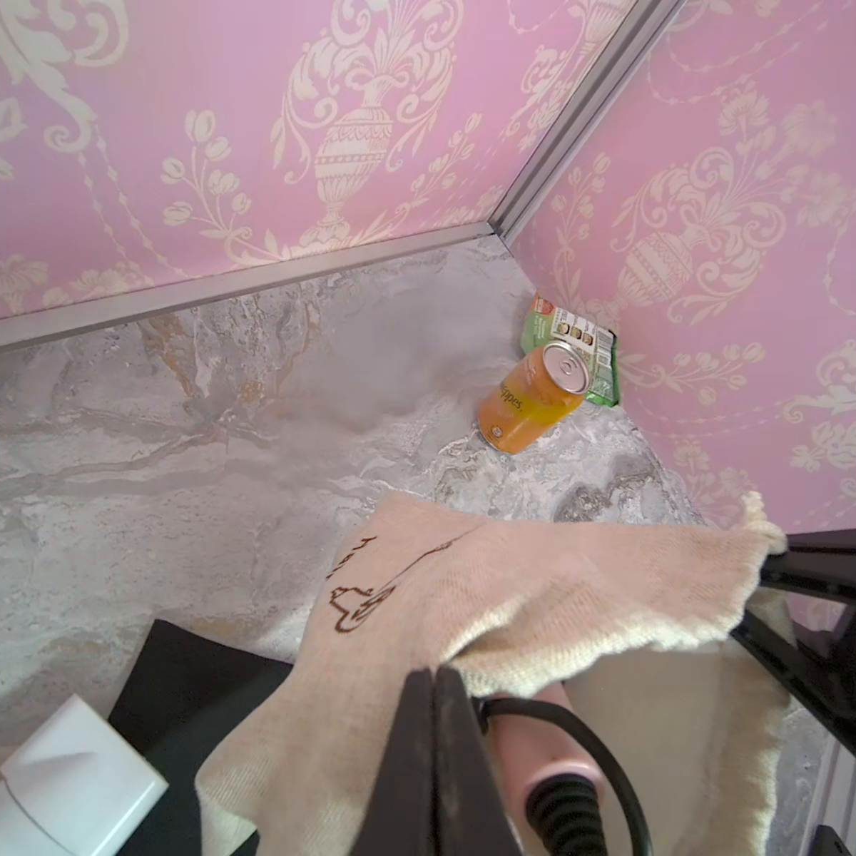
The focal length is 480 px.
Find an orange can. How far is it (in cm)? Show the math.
Pixel: (542, 390)
Opposite edges: (490, 443), (578, 355)
Span in pixels = √((578 - 490)² + (443 - 355)²) = 124 px
Actual span ≈ 11.9 cm
Depth = focal length · actual span / span in pixels = 480 · 11.9 / 124 = 46.1 cm
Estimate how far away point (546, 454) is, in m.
0.543
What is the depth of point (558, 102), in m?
0.589
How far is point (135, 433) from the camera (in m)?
0.361
